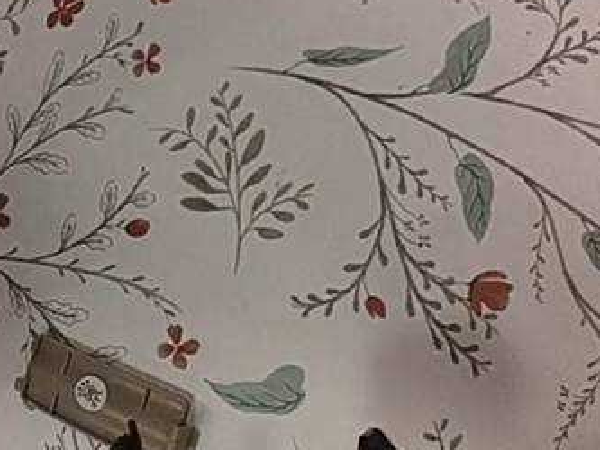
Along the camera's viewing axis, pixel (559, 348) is 5.9 in out.
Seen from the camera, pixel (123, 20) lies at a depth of 7.8 in.
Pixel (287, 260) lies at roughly 6.7 in from the camera.
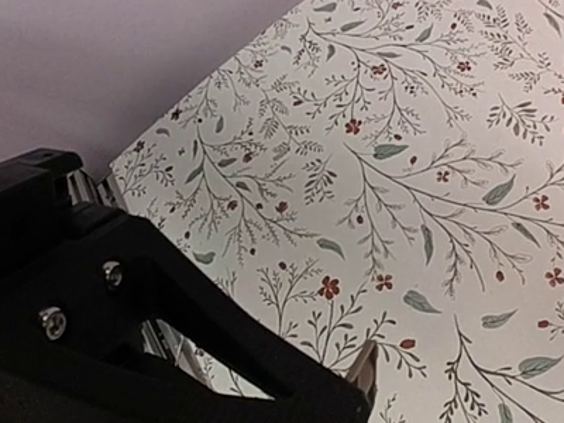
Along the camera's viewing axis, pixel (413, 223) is 15.0 in out.
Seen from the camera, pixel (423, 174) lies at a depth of 15.7 in.
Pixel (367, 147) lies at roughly 17.3 in from the camera.
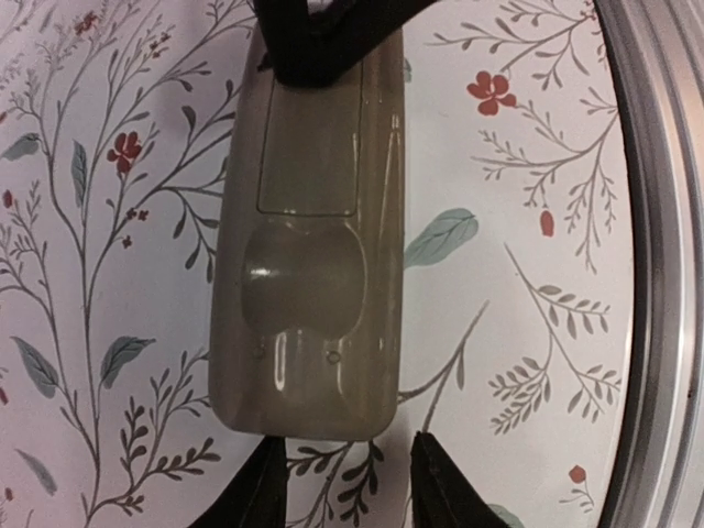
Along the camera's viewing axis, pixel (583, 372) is 4.1 in out.
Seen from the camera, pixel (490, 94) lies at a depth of 4.6 in.
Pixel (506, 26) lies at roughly 4.7 in from the camera.
